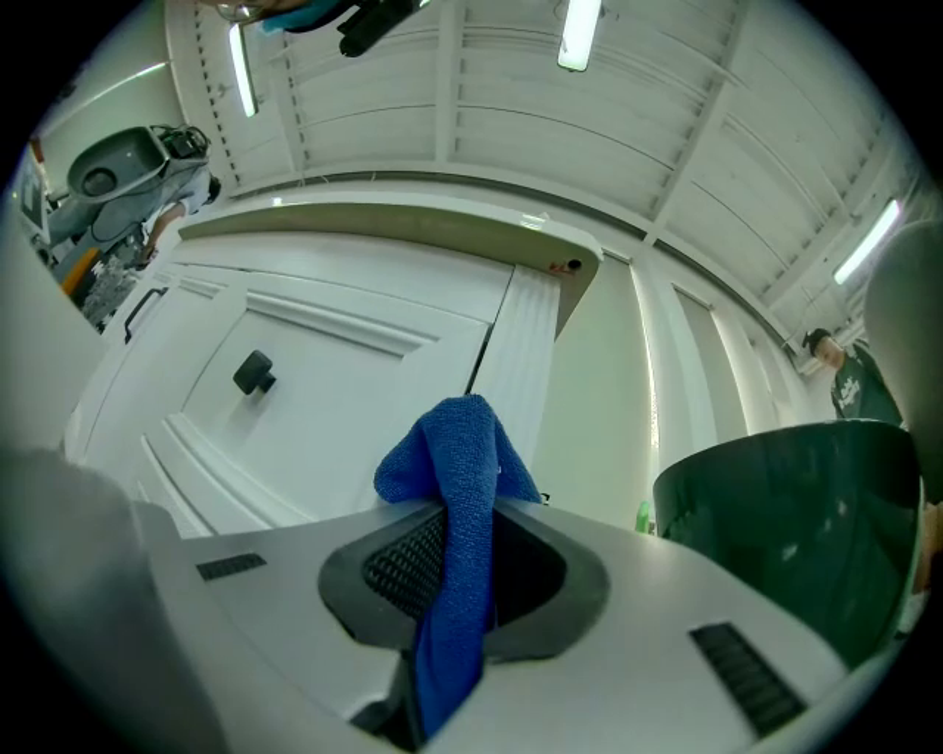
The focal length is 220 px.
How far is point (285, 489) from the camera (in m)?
0.108
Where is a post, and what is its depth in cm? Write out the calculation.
Position in the image: (523, 354)
Endpoints: (483, 357), (550, 371)
Span in the image = sqrt((550 - 483)^2 + (371 - 357)^2) = 68 px
Physical span ≈ 5.0 cm
Distance from the camera = focal length * physical span / span in the image = 220 * 5.0 / 68 = 16.2 cm
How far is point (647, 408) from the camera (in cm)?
94.1
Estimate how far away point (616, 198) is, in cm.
141.4
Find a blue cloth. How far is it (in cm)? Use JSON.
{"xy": [453, 516], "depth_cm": 8.5}
